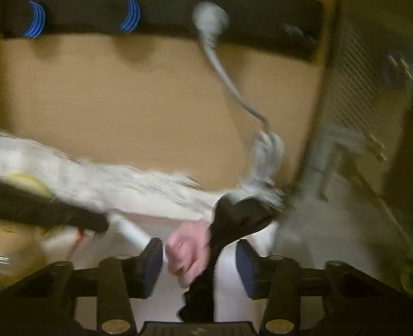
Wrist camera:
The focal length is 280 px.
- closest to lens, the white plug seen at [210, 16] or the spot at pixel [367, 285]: spot at pixel [367, 285]
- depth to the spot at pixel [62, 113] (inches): 14.7
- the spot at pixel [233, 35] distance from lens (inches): 12.3
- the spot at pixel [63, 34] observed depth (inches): 12.5
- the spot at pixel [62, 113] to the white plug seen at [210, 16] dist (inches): 10.3
